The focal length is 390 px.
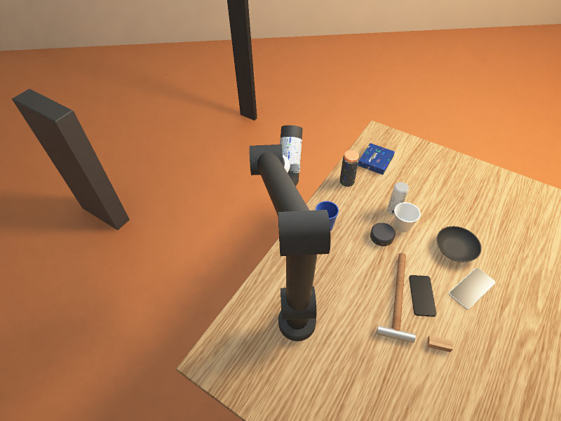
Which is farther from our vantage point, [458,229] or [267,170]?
[458,229]

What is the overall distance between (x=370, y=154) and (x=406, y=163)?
0.515 feet

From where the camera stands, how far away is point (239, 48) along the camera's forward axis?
2524mm

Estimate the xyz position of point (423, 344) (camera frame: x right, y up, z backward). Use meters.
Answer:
(0.428, -0.403, -1.179)

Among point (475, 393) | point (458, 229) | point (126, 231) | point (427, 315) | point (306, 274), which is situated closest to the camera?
point (306, 274)

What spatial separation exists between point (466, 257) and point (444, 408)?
1.682ft

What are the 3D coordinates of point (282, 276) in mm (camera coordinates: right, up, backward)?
(8, -225, -1331)

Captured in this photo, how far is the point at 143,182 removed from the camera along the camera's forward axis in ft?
8.37

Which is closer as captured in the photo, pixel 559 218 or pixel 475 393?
pixel 475 393

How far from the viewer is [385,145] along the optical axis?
1.73 metres

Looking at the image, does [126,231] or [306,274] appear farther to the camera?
[126,231]

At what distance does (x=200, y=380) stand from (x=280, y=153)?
2.271ft

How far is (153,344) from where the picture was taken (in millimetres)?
1880

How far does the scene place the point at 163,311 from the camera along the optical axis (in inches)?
78.23

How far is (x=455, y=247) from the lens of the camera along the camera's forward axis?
4.559 ft

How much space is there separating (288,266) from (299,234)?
6.34 inches

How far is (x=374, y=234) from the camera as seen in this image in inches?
54.86

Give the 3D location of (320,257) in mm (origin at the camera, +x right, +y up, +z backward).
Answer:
(139, -164, -1378)

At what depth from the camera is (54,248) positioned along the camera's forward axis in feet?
7.35

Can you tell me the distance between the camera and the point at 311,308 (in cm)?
107.4

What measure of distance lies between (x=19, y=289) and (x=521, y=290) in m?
2.31

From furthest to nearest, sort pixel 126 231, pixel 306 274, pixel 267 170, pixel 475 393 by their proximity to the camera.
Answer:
1. pixel 126 231
2. pixel 475 393
3. pixel 267 170
4. pixel 306 274

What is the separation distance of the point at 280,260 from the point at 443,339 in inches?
22.28
